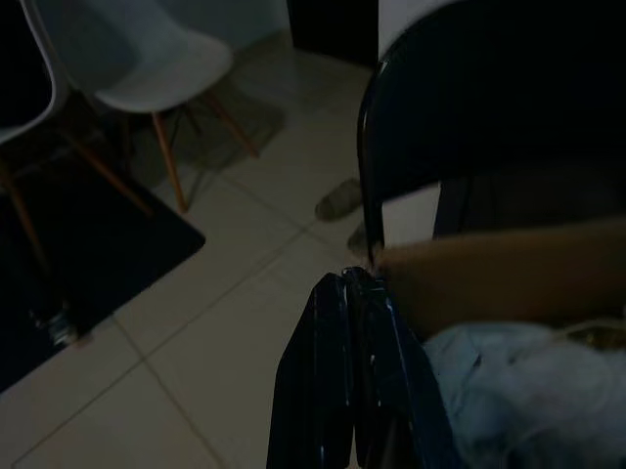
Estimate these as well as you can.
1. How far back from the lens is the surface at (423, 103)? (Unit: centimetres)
37.5 centimetres.
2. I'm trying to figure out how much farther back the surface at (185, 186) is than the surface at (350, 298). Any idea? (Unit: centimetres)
122.1 centimetres.
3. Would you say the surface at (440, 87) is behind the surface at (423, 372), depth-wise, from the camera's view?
Yes.
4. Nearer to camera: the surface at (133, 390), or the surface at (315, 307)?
The surface at (315, 307).
